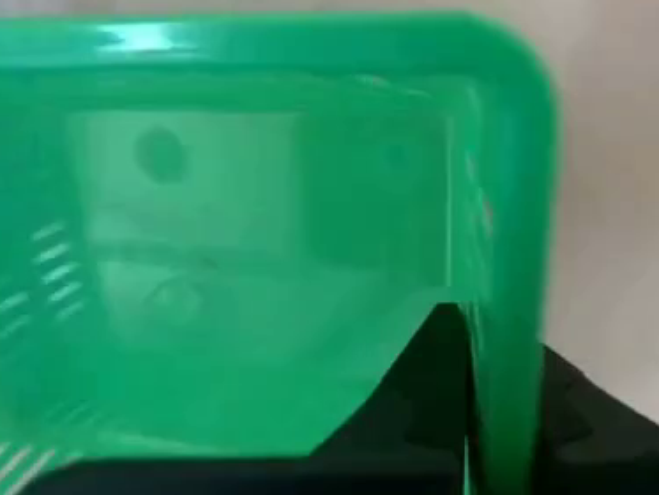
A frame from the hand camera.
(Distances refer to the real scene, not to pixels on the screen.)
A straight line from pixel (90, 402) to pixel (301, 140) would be 10.2 cm long.
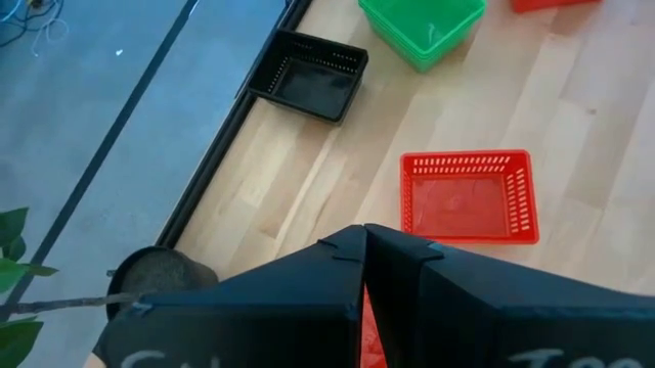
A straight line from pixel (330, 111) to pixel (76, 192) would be 167.3 cm long.
